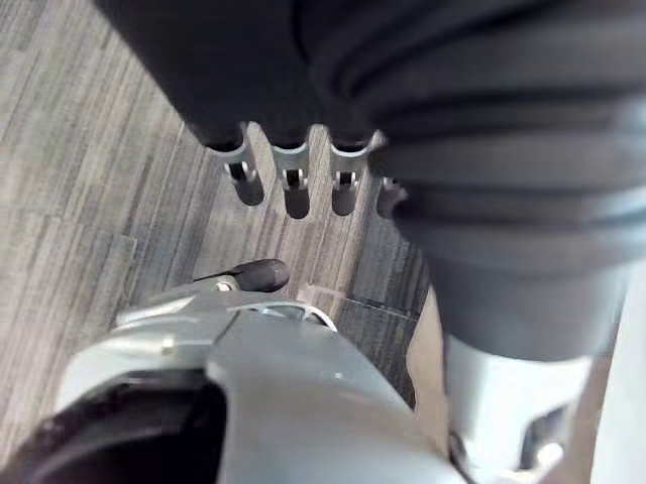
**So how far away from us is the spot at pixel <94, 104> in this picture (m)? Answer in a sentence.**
In this image, the depth of the spot at pixel <94, 104> is roughly 0.588 m.

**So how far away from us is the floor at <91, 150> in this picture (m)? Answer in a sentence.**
In this image, the depth of the floor at <91, 150> is roughly 0.587 m.

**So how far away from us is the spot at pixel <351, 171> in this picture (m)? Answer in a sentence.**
In this image, the depth of the spot at pixel <351, 171> is roughly 0.150 m.

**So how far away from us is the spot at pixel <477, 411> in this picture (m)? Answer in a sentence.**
In this image, the depth of the spot at pixel <477, 411> is roughly 0.065 m.

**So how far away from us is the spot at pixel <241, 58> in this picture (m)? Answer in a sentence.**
In this image, the depth of the spot at pixel <241, 58> is roughly 0.061 m.

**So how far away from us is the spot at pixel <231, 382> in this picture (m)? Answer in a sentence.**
In this image, the depth of the spot at pixel <231, 382> is roughly 0.101 m.

